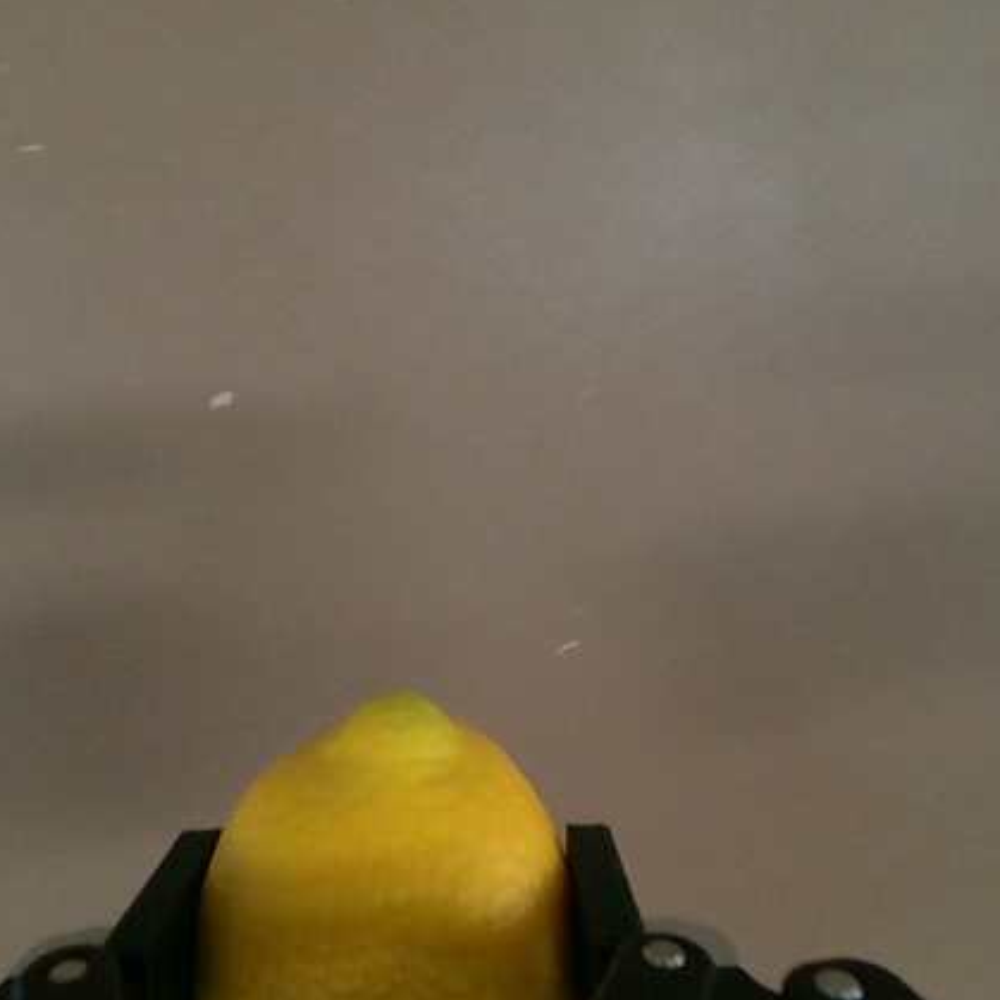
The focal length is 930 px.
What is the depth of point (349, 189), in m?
0.311
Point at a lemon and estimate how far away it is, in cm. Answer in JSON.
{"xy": [383, 912], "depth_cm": 12.0}
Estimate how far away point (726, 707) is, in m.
0.368
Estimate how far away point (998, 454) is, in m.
0.355
